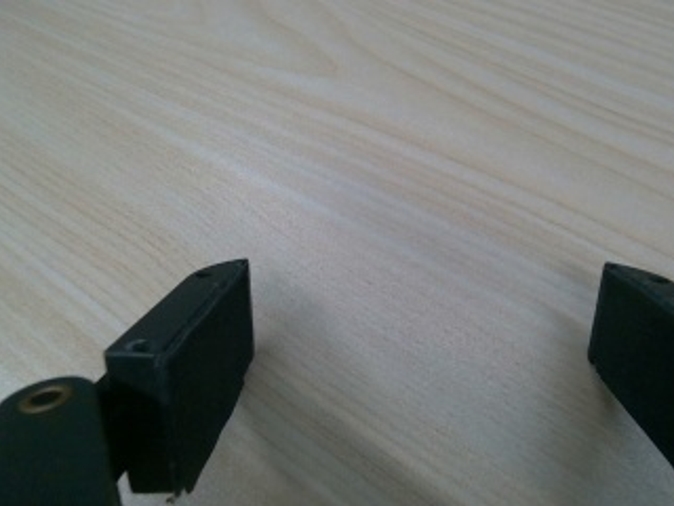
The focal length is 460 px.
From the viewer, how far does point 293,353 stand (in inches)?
4.27

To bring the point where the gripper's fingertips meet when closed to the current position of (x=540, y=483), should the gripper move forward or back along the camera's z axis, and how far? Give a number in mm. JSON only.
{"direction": "back", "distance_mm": 20}

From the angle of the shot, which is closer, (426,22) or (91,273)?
(91,273)

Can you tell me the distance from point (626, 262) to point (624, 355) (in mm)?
46

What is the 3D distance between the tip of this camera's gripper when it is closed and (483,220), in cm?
2.8

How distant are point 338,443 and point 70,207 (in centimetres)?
9.7

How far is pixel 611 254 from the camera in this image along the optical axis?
113 millimetres

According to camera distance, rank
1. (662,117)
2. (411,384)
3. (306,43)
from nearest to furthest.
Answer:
(411,384), (662,117), (306,43)

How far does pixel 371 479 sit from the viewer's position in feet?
0.31

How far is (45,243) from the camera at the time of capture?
0.13 metres

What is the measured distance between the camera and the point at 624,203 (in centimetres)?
12.0

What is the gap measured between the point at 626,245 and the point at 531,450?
59 mm

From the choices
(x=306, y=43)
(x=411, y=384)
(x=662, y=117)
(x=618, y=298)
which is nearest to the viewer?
(x=618, y=298)

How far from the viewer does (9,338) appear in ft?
0.38

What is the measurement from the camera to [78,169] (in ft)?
0.45

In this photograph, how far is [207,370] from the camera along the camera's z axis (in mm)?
71

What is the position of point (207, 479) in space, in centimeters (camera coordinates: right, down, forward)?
(-2.7, 4.7, 9.7)

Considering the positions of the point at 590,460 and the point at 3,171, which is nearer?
the point at 590,460

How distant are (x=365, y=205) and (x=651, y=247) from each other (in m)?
0.08

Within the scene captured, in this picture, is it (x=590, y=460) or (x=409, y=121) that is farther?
(x=409, y=121)

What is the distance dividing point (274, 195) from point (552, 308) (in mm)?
79

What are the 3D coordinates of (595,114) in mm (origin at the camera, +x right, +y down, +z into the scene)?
(80, -43, 136)

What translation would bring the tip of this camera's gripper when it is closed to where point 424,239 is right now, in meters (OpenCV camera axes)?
(0.005, -0.010, 0.009)

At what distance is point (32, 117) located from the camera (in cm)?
15.0

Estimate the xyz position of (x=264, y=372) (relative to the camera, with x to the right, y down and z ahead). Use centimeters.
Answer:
(-1.6, 2.7, 10.7)

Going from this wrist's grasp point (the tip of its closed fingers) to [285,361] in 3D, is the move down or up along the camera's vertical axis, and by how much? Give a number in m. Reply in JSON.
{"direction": "down", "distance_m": 0.019}

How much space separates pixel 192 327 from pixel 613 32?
0.17 metres
